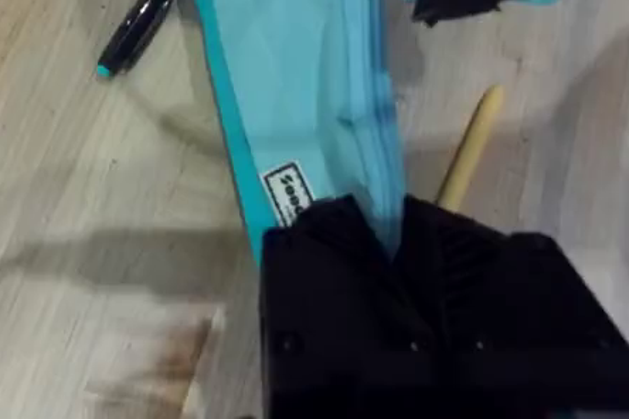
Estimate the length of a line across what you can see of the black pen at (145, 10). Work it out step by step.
Real size ~ 1.7 cm
Edges: (135, 3), (163, 22)
Size in the image = sqrt((163 - 135)**2 + (22 - 3)**2) = 34 px
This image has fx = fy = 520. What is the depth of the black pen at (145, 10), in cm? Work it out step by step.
Depth = focal length * real size / size in the image = 520 * 1.7 / 34 = 26.0 cm
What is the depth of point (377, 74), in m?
0.184
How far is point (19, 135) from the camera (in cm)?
26.2
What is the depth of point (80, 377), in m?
0.239
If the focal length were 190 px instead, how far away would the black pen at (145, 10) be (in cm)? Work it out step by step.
Depth = focal length * real size / size in the image = 190 * 1.7 / 34 = 9.5 cm
